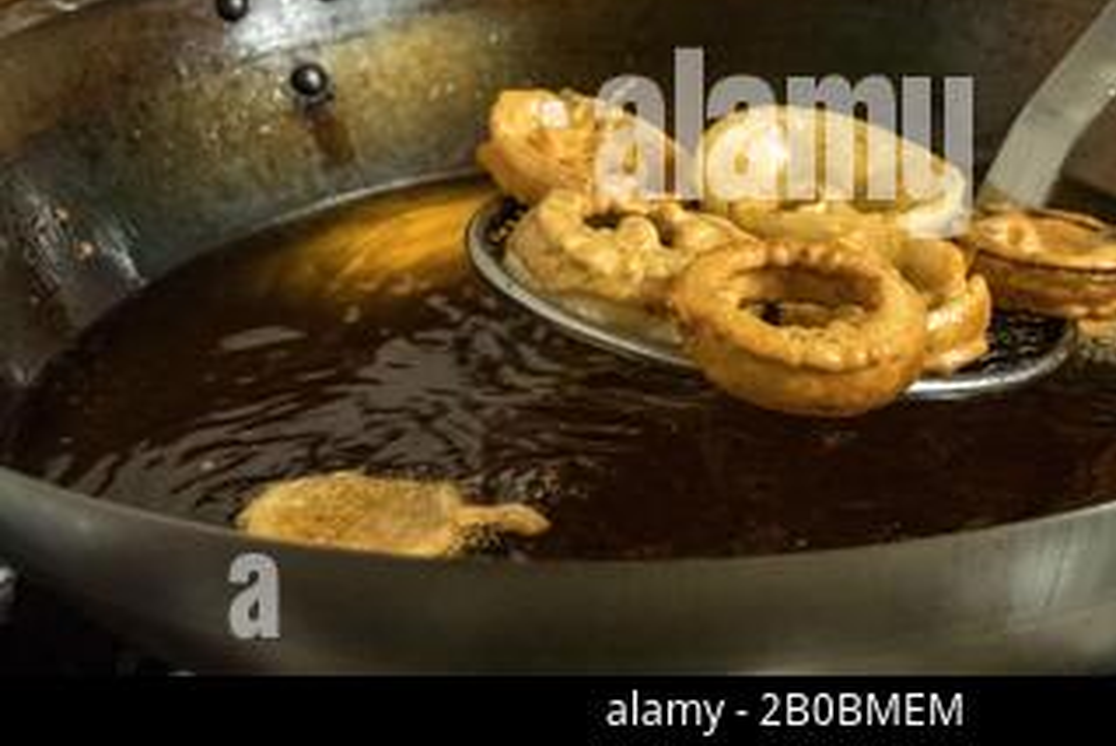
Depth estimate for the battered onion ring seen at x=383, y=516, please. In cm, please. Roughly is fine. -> 79 cm
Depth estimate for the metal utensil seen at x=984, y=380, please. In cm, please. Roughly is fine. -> 84 cm
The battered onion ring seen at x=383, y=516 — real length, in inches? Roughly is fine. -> 3 in
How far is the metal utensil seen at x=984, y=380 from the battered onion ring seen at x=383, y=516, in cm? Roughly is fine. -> 15 cm
